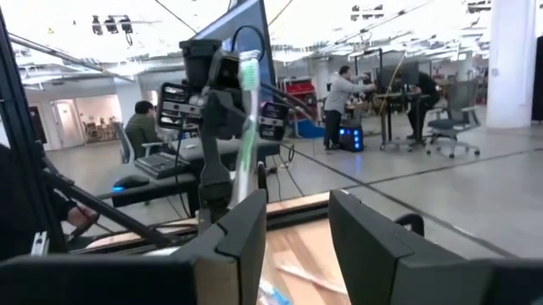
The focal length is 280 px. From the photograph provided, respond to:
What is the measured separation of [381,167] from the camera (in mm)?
3969

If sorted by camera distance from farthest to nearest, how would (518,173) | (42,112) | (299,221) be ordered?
(42,112) > (518,173) > (299,221)

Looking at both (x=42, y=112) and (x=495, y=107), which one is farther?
(x=495, y=107)

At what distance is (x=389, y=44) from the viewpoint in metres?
5.189

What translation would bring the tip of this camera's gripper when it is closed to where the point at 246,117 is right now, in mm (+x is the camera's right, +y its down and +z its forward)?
(-39, -60, 204)

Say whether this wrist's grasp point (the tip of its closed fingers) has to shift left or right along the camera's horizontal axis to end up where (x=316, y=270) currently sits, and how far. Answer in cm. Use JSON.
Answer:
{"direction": "right", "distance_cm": 7.6}

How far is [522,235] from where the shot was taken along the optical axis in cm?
201.8

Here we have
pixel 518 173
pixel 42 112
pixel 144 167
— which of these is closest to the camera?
pixel 144 167

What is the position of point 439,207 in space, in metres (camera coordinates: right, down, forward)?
(1.580, 0.515, 2.579)

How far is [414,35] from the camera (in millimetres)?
5137

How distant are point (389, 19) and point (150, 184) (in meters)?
5.442

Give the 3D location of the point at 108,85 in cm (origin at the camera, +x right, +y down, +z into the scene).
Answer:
(-283.3, -117.2, 474.9)

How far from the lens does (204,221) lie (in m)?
0.669

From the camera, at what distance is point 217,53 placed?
39.8cm

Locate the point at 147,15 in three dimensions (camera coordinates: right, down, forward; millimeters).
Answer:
(-2086, -2318, 4593)

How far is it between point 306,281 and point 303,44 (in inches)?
203.23

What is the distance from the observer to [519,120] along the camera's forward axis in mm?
4954

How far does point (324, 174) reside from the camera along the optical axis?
3974 millimetres

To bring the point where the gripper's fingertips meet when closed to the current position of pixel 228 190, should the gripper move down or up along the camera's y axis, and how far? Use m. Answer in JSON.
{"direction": "down", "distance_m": 0.066}

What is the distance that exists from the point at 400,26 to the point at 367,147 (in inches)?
92.18

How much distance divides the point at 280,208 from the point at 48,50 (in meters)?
5.341

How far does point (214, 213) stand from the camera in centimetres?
64.6

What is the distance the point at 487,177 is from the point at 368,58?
3070 millimetres

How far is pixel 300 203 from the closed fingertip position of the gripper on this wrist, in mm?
716

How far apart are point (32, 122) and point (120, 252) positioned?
340 mm

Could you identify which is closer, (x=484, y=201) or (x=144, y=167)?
(x=144, y=167)

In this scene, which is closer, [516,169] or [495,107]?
[516,169]
